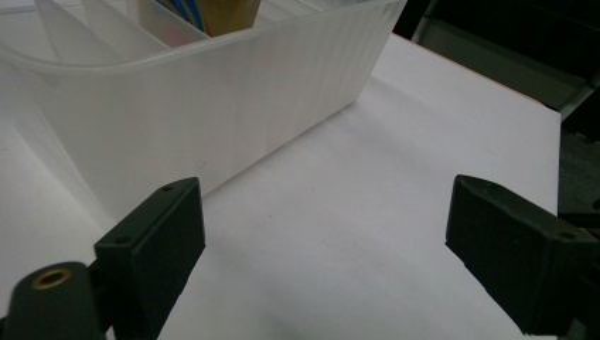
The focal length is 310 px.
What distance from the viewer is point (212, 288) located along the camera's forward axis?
148mm

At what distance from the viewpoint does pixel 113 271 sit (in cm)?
6.2

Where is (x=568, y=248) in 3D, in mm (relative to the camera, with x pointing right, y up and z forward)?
(53, -16, 60)

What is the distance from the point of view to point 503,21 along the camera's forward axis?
4.592 ft

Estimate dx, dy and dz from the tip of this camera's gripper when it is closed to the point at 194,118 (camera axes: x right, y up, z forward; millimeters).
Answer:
(-54, 28, 19)

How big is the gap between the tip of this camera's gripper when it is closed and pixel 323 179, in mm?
101

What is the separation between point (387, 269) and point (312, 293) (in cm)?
4.8

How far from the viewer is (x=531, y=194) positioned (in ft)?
0.822

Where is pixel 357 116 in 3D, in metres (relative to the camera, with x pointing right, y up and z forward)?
(0.051, 0.047, 0.272)

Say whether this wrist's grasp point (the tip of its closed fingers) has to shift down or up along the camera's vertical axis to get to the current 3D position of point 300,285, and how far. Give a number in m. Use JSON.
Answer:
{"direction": "down", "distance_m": 0.053}

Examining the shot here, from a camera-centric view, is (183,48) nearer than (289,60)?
Yes

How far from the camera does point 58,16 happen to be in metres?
0.169

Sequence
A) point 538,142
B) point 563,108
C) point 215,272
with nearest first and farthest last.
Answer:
point 215,272 < point 538,142 < point 563,108

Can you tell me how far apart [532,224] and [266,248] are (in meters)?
0.127

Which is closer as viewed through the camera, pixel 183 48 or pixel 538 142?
pixel 183 48

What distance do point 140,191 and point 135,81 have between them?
0.166 ft

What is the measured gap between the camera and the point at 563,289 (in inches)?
2.46

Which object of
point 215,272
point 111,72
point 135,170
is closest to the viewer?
point 111,72

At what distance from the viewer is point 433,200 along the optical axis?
0.732 ft

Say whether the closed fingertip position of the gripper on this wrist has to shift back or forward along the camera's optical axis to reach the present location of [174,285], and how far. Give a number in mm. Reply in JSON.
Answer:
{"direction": "back", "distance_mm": 35}

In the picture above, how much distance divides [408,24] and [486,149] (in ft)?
5.058

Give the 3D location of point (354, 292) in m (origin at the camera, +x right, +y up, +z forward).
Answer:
(0.029, -0.065, 0.163)

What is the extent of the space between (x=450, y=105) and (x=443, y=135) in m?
0.059

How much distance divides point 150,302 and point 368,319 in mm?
121

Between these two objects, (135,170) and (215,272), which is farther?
(215,272)

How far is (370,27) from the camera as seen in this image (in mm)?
205

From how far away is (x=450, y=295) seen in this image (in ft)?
0.572
